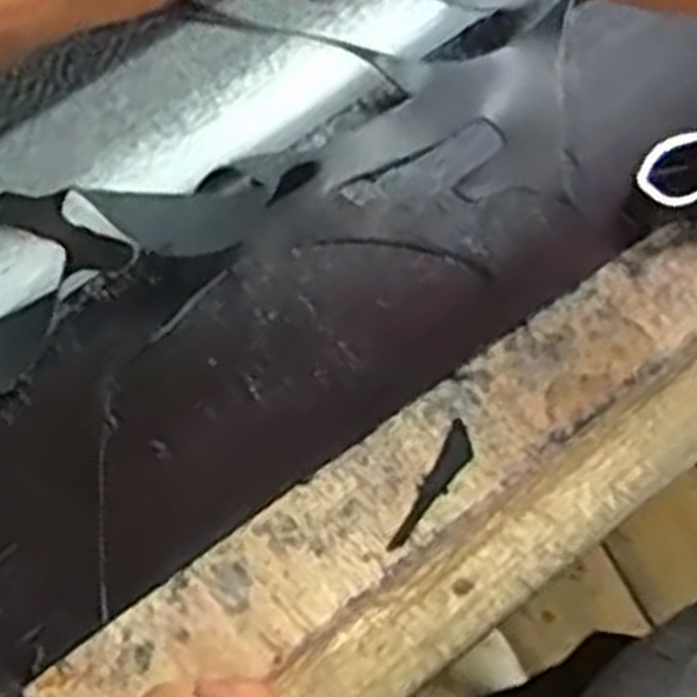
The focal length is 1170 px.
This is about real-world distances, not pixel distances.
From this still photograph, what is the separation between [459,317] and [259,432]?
106mm

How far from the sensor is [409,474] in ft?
1.685

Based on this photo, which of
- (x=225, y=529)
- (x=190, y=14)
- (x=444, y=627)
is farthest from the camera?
(x=190, y=14)

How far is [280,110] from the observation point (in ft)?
1.801

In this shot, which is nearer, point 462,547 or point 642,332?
point 462,547

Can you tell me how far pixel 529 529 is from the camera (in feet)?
1.539

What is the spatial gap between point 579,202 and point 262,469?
7.83 inches

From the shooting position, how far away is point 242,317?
0.548 metres

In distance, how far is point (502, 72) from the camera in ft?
1.975

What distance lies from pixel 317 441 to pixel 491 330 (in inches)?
3.71

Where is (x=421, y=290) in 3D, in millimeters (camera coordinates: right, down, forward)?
(34, -27, 551)

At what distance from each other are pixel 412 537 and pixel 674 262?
0.587 feet

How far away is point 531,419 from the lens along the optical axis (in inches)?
20.62

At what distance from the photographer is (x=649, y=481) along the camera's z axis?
47.6cm

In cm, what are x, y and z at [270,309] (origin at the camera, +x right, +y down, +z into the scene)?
(-3.6, -1.8, 54.9)

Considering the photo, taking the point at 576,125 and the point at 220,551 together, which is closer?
the point at 220,551

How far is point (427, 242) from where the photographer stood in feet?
1.839

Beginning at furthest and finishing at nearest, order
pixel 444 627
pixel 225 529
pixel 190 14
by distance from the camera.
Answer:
pixel 190 14
pixel 225 529
pixel 444 627

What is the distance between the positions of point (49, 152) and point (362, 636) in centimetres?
25.4

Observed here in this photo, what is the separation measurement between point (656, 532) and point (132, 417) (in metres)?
0.986

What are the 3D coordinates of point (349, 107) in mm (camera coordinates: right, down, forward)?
(0, -120, 590)

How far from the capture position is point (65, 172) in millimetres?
522

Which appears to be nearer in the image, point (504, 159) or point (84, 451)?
point (84, 451)
